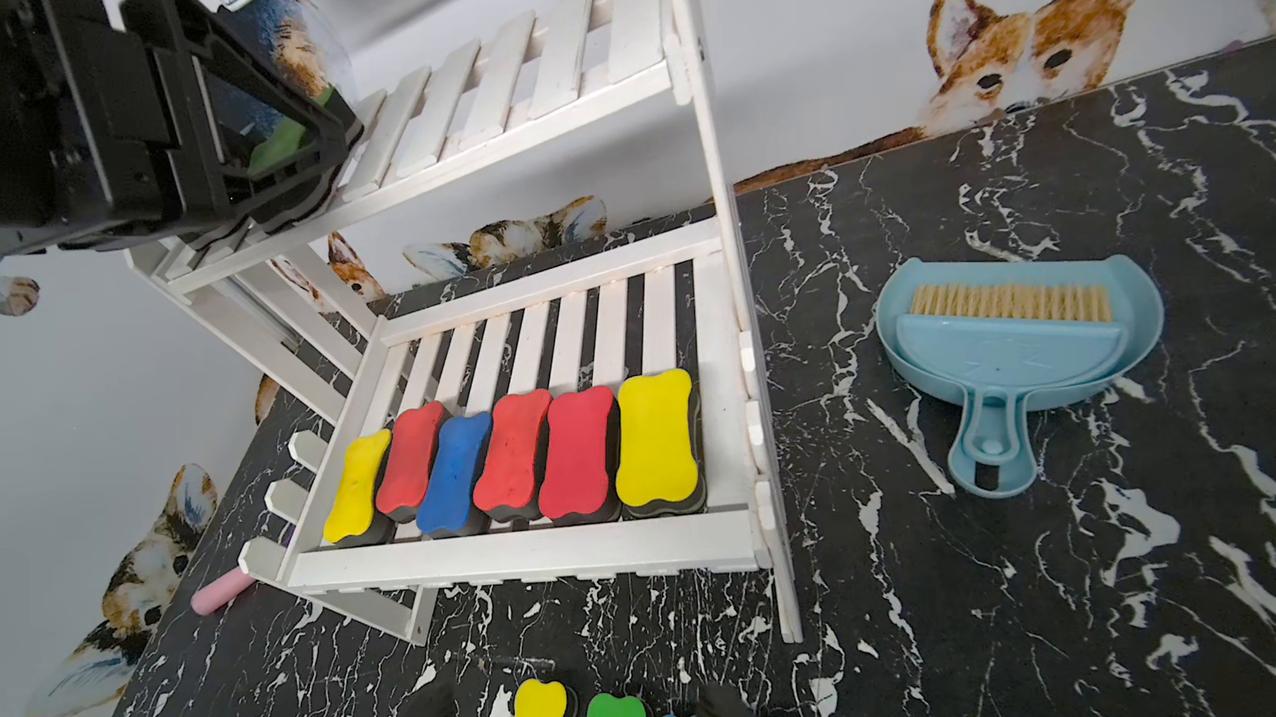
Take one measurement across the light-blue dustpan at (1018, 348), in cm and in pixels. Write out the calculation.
True size ~ 14.7 cm
Edge pixels: (918, 259), (1078, 401)
Apparent size = sqrt((1078 - 918)**2 + (401 - 259)**2) = 214 px
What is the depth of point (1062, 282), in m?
0.354
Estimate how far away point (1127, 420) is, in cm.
30.2
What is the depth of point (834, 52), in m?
0.468
